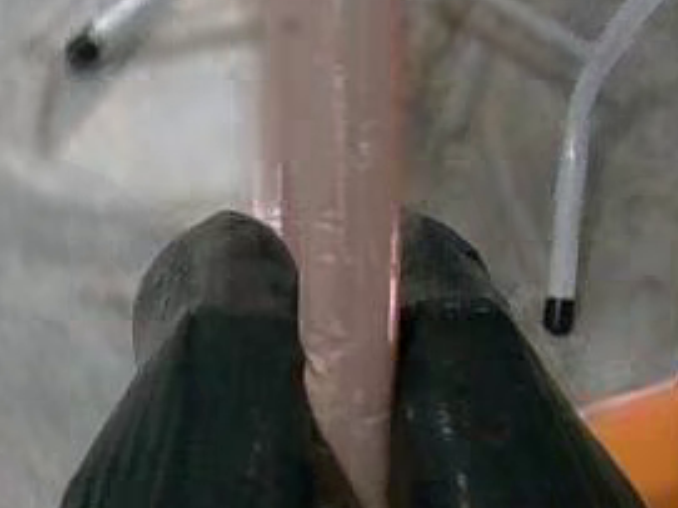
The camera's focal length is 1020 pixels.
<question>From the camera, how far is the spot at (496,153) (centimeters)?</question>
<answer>98.3</answer>
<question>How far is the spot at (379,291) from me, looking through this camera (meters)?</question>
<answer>0.068</answer>
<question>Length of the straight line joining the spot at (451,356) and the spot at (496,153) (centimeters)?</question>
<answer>93.1</answer>
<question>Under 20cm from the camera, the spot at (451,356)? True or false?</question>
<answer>true</answer>
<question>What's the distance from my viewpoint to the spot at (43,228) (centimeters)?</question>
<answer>81.1</answer>
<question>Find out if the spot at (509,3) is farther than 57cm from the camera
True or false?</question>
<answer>true</answer>
